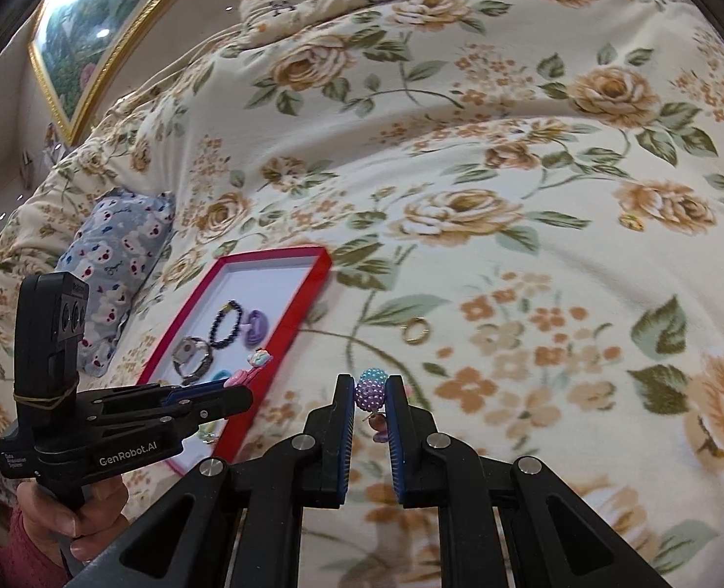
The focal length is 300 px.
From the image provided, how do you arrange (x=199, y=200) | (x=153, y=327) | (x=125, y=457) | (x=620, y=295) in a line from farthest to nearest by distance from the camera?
1. (x=199, y=200)
2. (x=153, y=327)
3. (x=620, y=295)
4. (x=125, y=457)

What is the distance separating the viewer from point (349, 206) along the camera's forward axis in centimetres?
45.4

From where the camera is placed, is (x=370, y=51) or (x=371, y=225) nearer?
(x=371, y=225)

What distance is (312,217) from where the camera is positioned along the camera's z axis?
48.0cm

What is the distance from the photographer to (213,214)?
2.118ft

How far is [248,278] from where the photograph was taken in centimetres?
41.2

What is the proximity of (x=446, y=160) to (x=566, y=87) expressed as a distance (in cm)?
28.1

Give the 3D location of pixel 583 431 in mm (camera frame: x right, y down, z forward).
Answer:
(131, 80, 129)

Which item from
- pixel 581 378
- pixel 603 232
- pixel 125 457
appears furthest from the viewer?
pixel 603 232

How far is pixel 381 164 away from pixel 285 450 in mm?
505

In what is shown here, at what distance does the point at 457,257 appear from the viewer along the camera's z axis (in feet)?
0.928

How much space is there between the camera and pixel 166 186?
713 mm

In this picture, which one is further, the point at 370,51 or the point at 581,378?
the point at 370,51

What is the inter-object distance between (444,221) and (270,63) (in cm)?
50.4

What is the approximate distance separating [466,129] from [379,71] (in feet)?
0.636

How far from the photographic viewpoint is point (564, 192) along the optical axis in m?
0.283

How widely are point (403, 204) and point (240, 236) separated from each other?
354 millimetres

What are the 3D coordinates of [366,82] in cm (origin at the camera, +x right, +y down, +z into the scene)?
(0.7, -39.5, 46.3)

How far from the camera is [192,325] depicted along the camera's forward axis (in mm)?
392

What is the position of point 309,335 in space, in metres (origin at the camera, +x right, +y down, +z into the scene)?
(-0.053, 0.041, 0.296)

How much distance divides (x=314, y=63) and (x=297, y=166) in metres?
0.224

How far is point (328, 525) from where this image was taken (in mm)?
146

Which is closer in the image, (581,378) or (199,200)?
(581,378)
